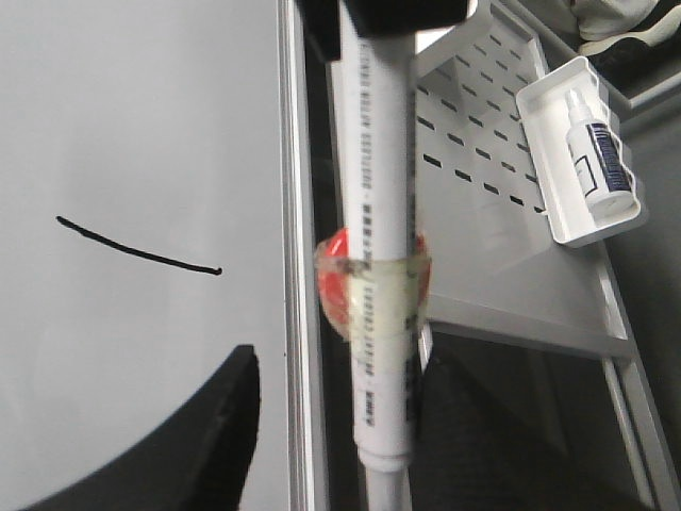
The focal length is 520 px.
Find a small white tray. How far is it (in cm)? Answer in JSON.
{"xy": [602, 226], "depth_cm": 51.0}
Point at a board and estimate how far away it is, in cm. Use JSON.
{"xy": [139, 128], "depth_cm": 25.2}
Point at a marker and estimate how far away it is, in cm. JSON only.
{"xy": [378, 266], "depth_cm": 9.7}
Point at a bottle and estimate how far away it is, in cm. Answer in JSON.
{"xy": [593, 155], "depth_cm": 50.6}
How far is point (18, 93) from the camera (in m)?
0.220
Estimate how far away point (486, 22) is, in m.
0.420
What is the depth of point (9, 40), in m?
0.226
